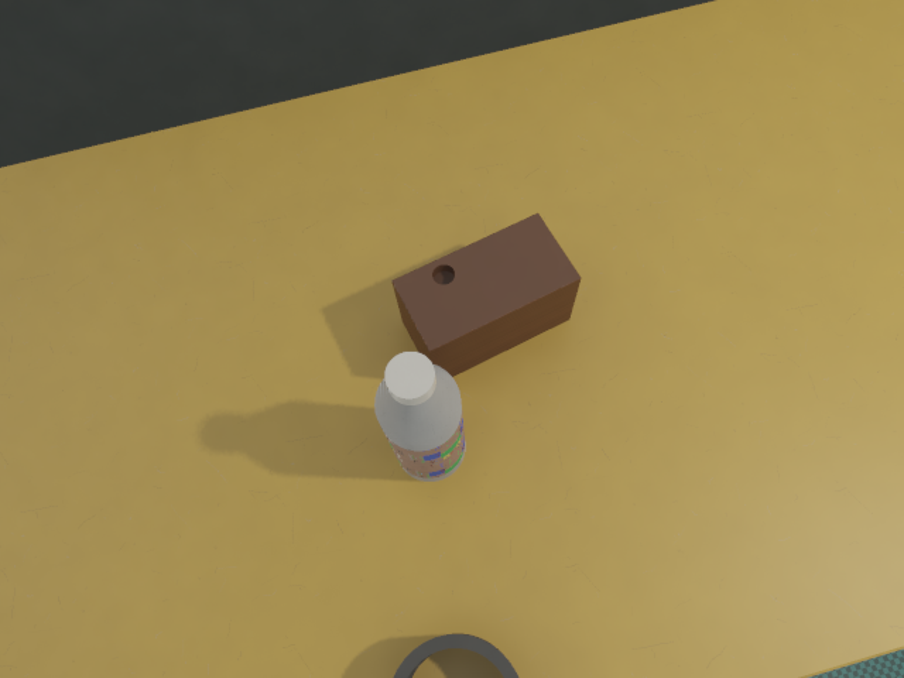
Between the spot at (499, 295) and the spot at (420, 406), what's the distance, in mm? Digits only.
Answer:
146
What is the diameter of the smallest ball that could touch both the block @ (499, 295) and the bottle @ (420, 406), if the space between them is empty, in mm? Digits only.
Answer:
25
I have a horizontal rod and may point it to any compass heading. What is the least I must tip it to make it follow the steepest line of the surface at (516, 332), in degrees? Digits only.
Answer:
90
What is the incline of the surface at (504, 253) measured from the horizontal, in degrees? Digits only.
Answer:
0
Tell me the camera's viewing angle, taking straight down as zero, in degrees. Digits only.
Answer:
23
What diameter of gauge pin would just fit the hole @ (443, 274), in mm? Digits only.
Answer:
18
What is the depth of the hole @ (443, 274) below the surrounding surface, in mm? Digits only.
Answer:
11
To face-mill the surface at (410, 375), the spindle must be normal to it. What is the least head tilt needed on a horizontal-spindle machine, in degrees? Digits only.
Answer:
90
